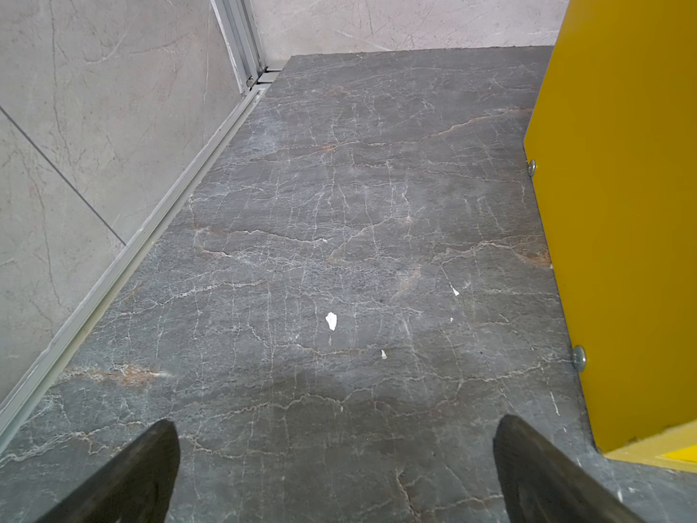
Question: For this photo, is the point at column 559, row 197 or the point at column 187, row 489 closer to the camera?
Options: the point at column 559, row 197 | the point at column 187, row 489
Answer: the point at column 187, row 489

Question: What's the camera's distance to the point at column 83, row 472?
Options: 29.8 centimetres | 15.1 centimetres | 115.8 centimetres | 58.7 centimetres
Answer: 15.1 centimetres

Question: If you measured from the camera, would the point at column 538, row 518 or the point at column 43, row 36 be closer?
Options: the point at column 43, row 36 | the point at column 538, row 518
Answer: the point at column 538, row 518

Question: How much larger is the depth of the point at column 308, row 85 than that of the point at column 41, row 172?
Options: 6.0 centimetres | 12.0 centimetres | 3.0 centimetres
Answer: 12.0 centimetres

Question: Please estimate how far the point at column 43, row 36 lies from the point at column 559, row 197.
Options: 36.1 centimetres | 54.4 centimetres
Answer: 36.1 centimetres

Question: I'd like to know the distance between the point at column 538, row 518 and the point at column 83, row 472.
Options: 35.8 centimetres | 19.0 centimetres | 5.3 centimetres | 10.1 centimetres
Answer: 19.0 centimetres

